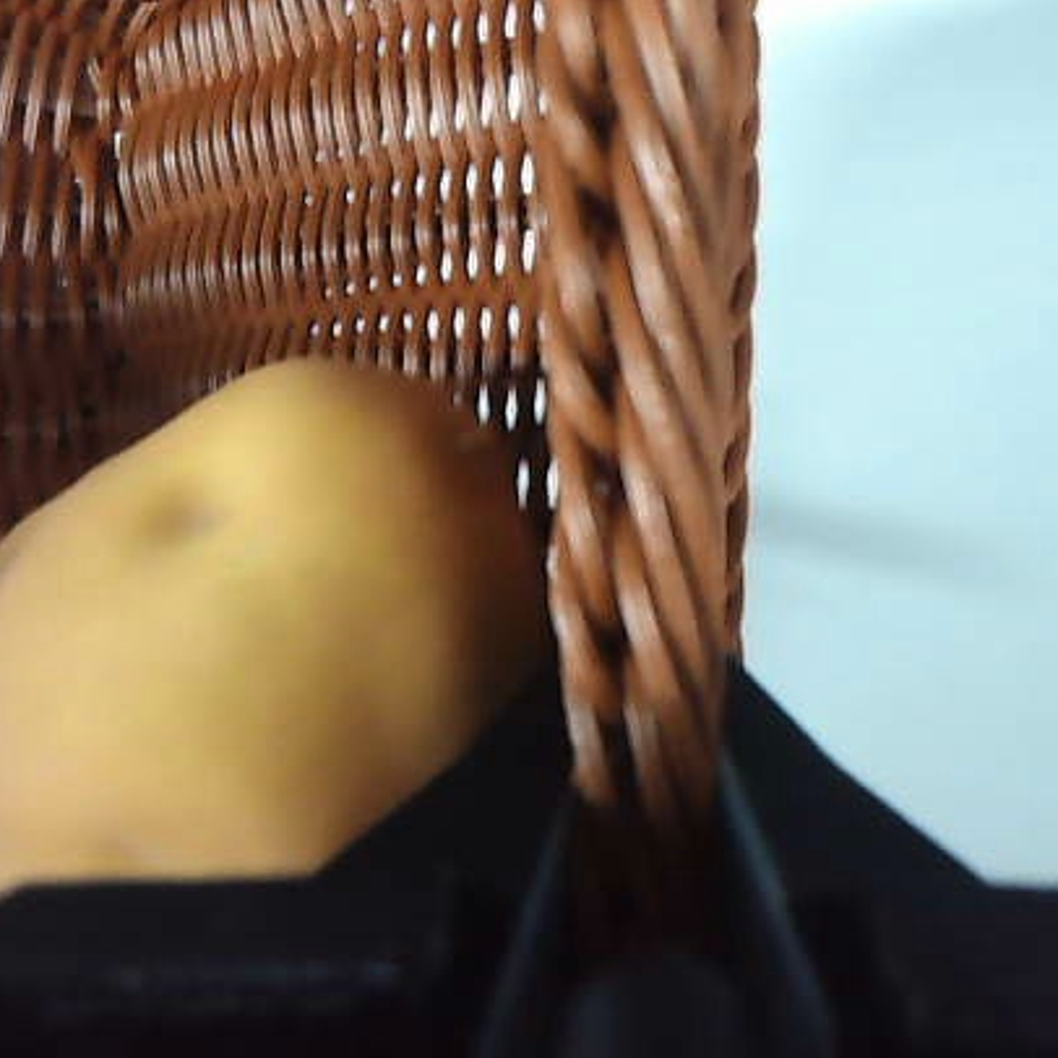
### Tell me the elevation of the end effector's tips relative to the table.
0.175 metres.

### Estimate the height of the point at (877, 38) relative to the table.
0.000 metres.

